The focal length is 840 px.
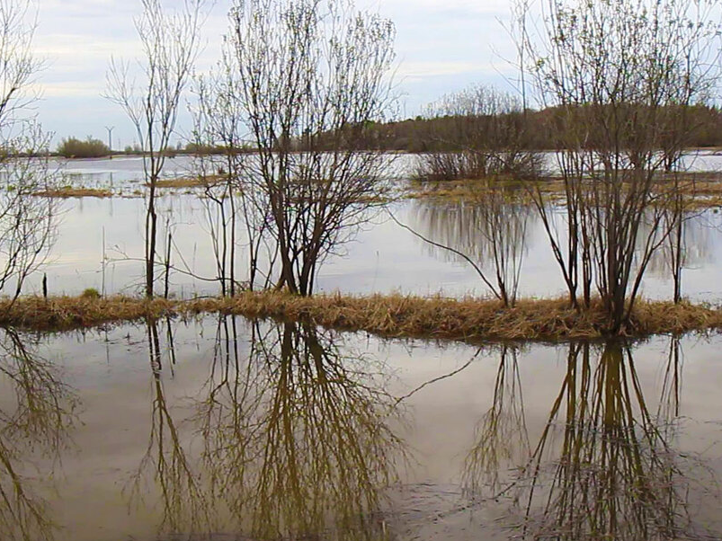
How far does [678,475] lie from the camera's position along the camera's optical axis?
5.73 m

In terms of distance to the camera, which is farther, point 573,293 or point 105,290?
point 105,290

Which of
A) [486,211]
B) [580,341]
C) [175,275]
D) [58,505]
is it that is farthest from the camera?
[175,275]

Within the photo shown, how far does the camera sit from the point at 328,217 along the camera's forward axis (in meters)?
11.8

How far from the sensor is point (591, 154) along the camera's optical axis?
9439 mm

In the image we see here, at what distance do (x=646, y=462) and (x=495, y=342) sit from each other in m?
3.67

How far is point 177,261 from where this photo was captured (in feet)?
51.2

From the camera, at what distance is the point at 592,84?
9284mm

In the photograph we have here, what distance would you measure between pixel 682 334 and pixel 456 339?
2.54 m

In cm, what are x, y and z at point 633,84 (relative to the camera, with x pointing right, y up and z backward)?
(289, 198, -918)

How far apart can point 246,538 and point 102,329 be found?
6339 millimetres

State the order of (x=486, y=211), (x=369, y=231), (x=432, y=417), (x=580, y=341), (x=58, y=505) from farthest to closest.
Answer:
(x=369, y=231), (x=486, y=211), (x=580, y=341), (x=432, y=417), (x=58, y=505)

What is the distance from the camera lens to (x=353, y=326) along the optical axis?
10374 mm

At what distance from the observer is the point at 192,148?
502 inches

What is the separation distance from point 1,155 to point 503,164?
6784 millimetres

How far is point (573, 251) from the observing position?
32.6ft

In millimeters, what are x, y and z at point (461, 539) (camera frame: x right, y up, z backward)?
(558, -1505, -4740)

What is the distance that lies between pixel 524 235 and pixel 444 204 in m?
9.86

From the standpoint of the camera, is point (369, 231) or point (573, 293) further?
point (369, 231)

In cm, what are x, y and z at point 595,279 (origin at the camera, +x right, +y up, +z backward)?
(305, -12, -1123)

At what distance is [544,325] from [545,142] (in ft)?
7.26

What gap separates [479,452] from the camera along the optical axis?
246 inches

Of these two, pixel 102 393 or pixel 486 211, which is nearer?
pixel 102 393
